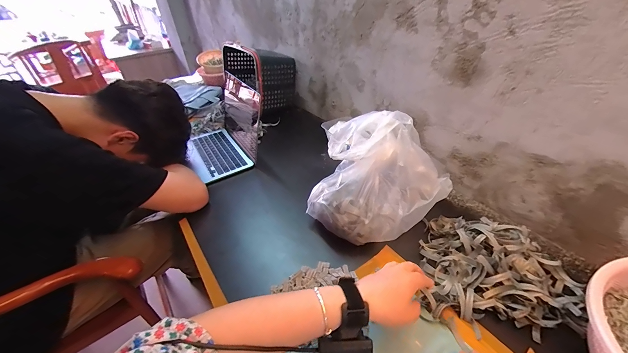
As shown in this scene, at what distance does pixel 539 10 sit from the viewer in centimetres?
41.8

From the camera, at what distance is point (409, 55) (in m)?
0.63

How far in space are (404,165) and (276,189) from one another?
35.6 cm

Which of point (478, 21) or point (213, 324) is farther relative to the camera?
point (478, 21)

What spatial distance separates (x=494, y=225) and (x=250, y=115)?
1135mm

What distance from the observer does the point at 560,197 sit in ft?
1.60

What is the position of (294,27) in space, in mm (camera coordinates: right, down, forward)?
(-74, -570, 1018)

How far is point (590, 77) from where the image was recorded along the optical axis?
1.307 feet

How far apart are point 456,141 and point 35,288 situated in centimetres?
96.0

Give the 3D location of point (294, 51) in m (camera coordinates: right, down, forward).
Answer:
(-0.082, -0.515, 1.101)

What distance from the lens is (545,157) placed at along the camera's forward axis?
1.589 ft

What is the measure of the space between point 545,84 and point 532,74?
0.03m

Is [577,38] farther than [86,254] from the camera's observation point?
No

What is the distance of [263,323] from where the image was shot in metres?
0.32

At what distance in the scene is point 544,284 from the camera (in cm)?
43.0

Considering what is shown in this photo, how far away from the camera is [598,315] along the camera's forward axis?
13.10 inches

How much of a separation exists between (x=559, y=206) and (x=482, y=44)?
33.4 centimetres

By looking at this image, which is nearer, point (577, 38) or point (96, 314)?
point (577, 38)

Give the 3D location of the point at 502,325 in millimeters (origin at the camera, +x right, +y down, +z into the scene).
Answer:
(291, 230, 411)

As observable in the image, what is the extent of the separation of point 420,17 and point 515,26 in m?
0.19

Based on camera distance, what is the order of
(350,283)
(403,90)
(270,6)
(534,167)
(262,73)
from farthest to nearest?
1. (270,6)
2. (262,73)
3. (403,90)
4. (534,167)
5. (350,283)

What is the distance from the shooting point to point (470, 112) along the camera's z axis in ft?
1.85

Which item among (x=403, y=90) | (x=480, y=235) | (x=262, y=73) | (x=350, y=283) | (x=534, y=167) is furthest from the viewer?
(x=262, y=73)
